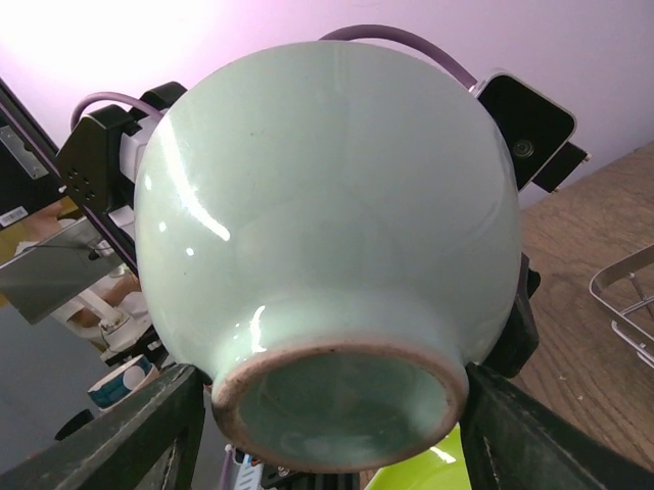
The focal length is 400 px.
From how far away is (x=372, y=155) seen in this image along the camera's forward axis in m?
0.079

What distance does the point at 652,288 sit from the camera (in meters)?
0.384

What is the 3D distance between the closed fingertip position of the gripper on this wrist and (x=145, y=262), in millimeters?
54

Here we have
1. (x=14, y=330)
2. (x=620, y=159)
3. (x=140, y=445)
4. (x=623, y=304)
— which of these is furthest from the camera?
(x=14, y=330)

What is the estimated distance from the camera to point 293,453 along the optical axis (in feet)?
0.297

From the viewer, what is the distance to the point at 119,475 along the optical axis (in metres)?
0.059

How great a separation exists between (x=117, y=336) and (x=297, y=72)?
1492 millimetres

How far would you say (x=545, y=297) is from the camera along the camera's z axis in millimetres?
459

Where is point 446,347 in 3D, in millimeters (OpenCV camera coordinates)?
(24, 20, 77)

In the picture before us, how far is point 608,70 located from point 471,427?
2.535 feet

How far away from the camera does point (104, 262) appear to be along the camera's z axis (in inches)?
40.38

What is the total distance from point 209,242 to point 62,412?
2682mm

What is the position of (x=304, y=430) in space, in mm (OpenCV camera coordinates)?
(-5, 43, 92)

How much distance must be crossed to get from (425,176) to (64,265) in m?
1.113

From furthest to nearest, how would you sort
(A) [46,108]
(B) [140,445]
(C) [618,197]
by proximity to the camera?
(A) [46,108] → (C) [618,197] → (B) [140,445]

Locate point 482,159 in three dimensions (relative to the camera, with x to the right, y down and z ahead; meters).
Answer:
(0.036, -0.019, 0.090)

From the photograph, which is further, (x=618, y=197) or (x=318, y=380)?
(x=618, y=197)

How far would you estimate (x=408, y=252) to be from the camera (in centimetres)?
7.6

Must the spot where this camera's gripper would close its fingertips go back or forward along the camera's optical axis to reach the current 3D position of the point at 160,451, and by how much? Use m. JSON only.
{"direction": "back", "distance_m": 0.022}

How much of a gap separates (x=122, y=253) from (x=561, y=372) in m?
0.741

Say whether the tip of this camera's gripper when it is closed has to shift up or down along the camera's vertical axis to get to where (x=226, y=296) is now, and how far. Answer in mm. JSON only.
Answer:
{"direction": "up", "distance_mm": 24}

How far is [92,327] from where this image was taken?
4.351 feet

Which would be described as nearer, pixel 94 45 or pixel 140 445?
pixel 140 445

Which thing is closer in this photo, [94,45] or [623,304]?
[623,304]

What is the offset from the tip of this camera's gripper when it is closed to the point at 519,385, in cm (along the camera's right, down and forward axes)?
(18.4, 10.0, 28.2)

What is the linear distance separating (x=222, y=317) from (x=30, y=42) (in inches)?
33.05

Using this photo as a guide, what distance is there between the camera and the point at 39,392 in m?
2.113
